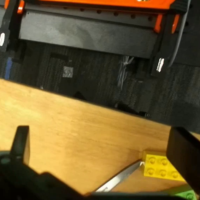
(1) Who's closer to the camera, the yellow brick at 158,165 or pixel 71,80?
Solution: The yellow brick at 158,165
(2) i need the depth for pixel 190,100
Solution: 137.1 cm
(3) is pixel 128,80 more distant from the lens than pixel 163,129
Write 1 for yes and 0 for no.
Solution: 1
